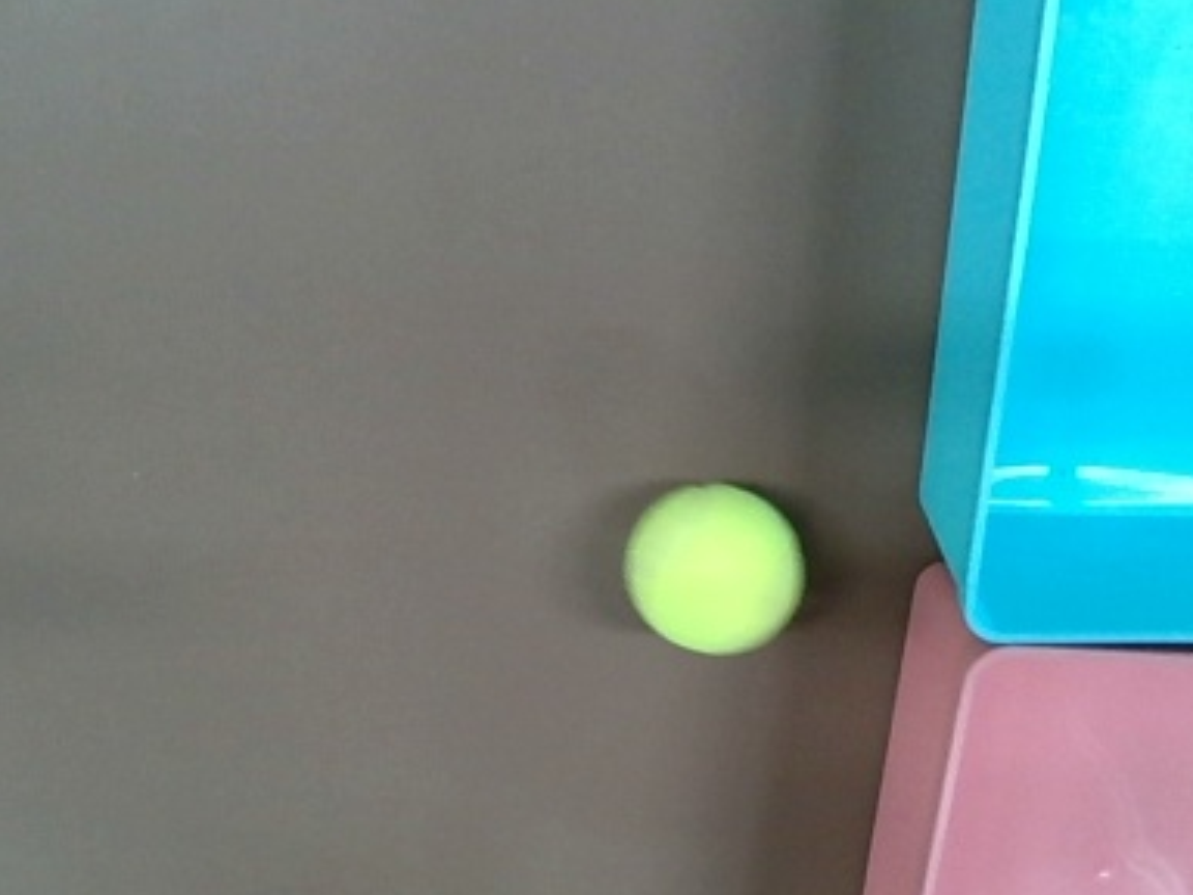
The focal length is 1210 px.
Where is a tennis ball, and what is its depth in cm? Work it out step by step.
Position in the image: (713, 570)
Edge pixels: (726, 483), (726, 654)
Apparent span = 654 − 483 = 171 px
Real span ≈ 6.7 cm
Distance from the camera = focal length × real span / apparent span = 1210 × 6.7 / 171 = 47.4 cm
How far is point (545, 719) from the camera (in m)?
0.529
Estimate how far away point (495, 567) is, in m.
0.503
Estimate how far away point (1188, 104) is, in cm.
43.8
